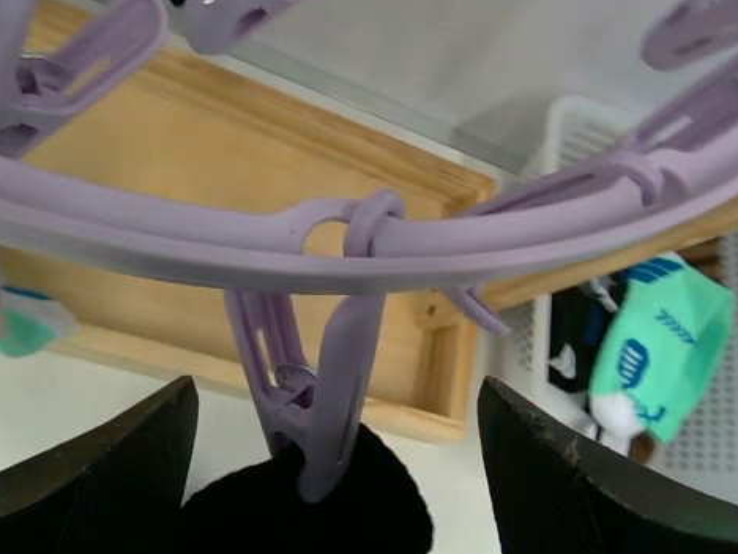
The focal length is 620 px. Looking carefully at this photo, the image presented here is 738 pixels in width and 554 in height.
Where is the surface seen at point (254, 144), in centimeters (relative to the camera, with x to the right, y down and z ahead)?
(-9.7, -11.2, 52.6)

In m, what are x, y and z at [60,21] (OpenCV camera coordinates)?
(-0.225, -0.186, 0.448)

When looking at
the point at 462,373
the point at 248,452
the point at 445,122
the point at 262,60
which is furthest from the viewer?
the point at 445,122

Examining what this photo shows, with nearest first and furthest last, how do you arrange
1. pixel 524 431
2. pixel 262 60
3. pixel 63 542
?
pixel 63 542, pixel 524 431, pixel 262 60

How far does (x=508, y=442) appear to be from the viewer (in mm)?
118

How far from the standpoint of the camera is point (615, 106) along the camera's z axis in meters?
0.58

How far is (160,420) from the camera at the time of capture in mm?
113

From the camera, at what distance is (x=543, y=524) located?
0.321 feet

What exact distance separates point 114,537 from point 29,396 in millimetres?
375

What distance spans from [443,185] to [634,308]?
209mm

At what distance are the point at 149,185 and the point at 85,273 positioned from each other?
8.6 centimetres

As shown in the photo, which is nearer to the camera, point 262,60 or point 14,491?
point 14,491

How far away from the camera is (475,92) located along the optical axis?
59.6 centimetres

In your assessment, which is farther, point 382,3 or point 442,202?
point 442,202

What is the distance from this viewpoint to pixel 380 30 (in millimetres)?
541

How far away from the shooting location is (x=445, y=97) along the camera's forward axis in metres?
0.61

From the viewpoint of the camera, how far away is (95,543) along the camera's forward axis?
0.273ft

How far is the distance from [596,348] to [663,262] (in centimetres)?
11.9

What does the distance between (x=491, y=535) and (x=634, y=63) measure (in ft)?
1.38

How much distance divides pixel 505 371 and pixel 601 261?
21.7cm

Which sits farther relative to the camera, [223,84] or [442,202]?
[442,202]

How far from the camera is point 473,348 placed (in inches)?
20.03

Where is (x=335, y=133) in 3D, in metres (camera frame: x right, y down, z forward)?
(-0.028, -0.118, 0.516)
